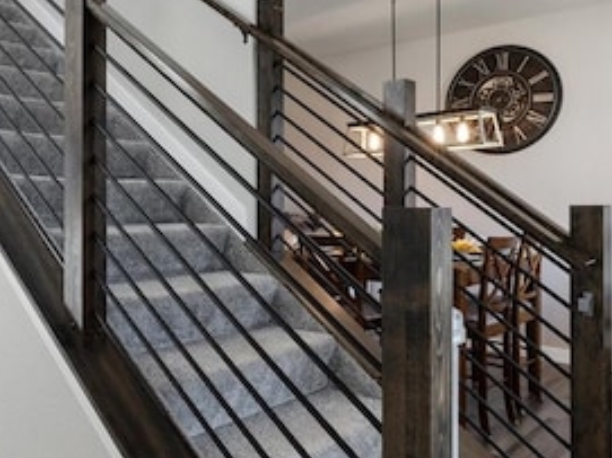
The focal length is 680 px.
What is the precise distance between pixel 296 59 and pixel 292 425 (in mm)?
1233

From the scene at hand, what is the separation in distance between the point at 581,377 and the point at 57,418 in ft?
4.27

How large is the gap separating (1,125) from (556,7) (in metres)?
4.34

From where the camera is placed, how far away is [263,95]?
2.75 metres

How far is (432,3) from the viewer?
523cm

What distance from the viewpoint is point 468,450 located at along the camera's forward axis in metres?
2.14

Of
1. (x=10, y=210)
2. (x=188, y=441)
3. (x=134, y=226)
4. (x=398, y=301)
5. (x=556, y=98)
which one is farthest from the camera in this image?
(x=556, y=98)

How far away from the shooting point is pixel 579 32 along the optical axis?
5.44 metres

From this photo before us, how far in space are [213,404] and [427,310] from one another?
925 millimetres

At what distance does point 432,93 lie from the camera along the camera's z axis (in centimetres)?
610

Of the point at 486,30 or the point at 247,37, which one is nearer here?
the point at 247,37

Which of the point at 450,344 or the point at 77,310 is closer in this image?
the point at 450,344

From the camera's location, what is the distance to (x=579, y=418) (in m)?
1.86

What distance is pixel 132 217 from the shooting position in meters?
2.49

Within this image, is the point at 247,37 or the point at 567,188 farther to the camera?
the point at 567,188

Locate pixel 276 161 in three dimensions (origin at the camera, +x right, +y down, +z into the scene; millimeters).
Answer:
(-60, -125, 1268)

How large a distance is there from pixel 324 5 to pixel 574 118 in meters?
2.04

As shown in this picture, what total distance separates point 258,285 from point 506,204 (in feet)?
3.12

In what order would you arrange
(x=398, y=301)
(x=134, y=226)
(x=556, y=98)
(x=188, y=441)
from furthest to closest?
1. (x=556, y=98)
2. (x=134, y=226)
3. (x=188, y=441)
4. (x=398, y=301)

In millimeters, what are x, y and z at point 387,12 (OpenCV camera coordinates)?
(592, -1680, 5466)

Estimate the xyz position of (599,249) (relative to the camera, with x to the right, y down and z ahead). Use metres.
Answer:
(0.70, 0.05, 1.83)

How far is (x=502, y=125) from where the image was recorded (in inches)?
230

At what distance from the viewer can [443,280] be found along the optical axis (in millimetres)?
1079
